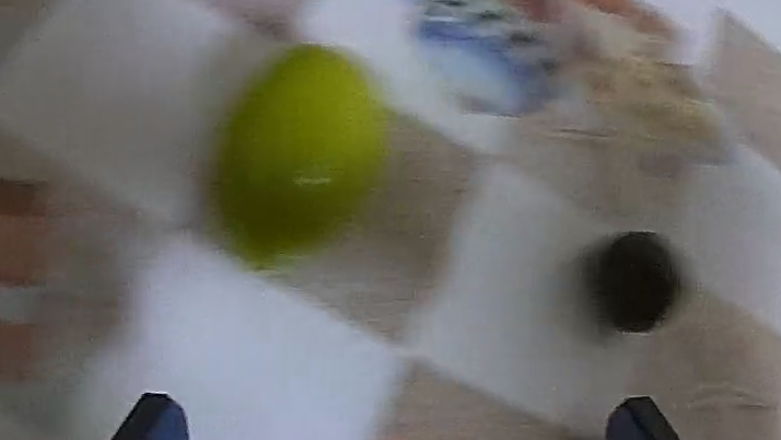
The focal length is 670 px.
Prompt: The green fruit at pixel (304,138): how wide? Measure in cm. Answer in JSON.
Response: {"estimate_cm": 4.7}

